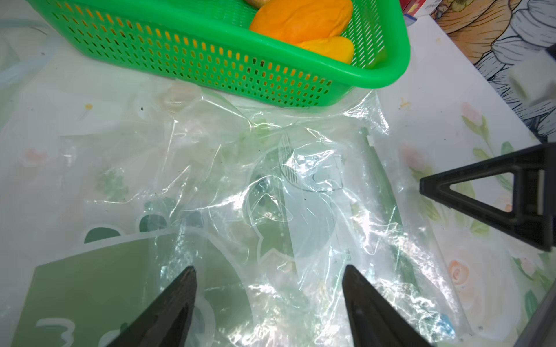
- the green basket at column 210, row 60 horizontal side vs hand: left
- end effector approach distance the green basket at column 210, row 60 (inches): 5.7
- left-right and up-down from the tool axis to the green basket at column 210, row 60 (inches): 2.3 to the left, then 3.5 up
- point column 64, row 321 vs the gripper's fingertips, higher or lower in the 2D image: lower
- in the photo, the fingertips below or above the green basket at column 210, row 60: below
